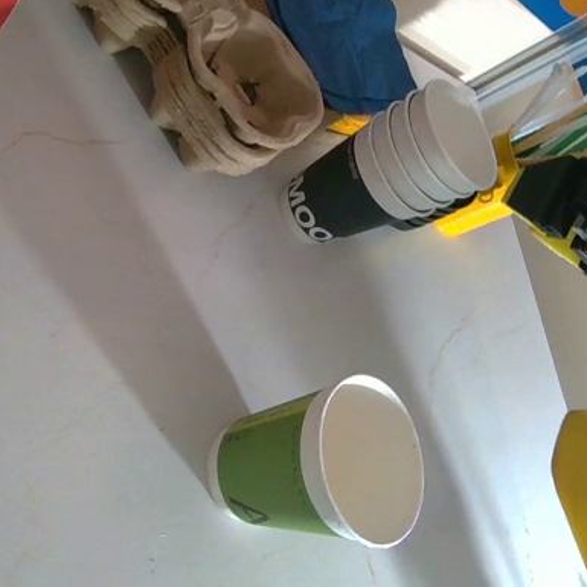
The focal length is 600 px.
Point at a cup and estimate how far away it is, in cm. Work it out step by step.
Location: (352, 461)
Edges: (219, 433), (423, 471)
Size in pixels = √((423 − 219)² + (471 − 433)²) = 208 px
True size ≈ 12.5 cm
Depth = focal length × true size ÷ size in pixels = 600 × 12.5 ÷ 208 = 36.1 cm
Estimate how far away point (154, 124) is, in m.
0.45
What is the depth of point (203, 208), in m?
0.46
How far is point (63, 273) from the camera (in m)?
0.36
